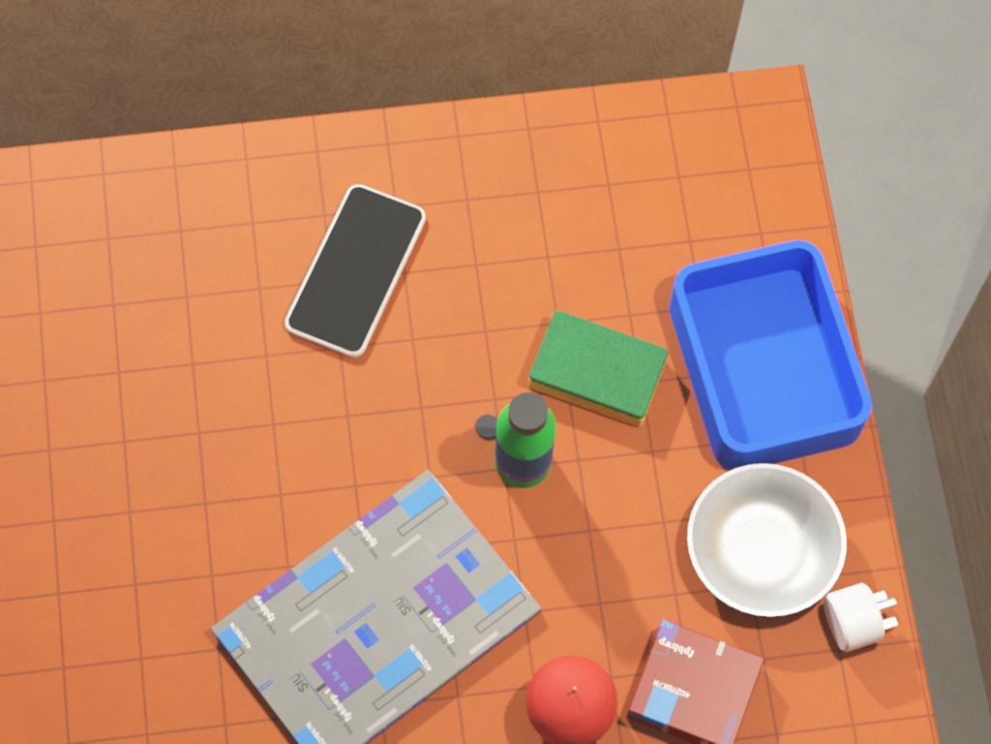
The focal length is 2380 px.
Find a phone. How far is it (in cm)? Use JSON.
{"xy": [355, 271], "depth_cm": 195.0}
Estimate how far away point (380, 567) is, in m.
1.856
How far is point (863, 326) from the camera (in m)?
2.944
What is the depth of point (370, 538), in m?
1.865
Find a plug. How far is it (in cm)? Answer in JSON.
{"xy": [857, 616], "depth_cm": 182.1}
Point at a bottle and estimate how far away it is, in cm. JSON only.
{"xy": [525, 441], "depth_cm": 180.9}
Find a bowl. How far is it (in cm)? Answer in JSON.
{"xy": [766, 540], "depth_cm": 187.8}
